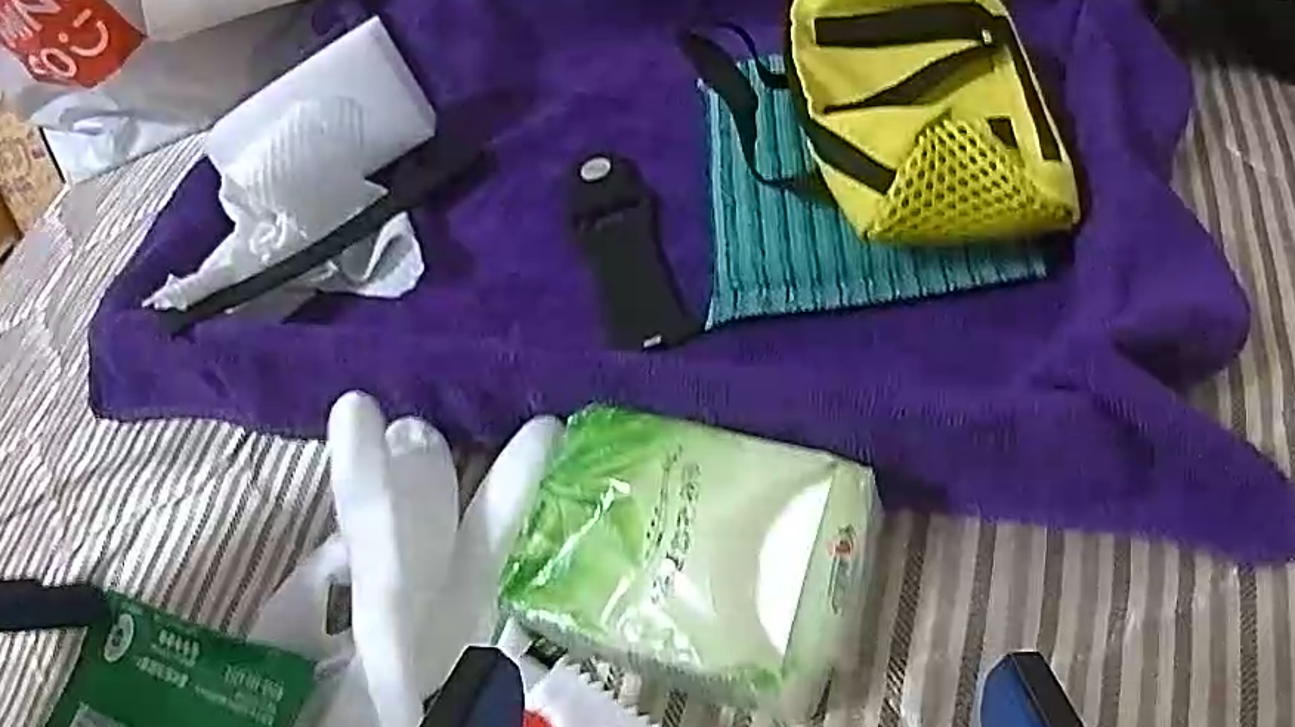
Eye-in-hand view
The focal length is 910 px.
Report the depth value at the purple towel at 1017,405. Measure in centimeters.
18.1 centimeters

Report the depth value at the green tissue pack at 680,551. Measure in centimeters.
18.7 centimeters

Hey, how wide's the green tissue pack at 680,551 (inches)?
2.2 inches

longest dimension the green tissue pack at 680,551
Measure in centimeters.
7.7 centimeters

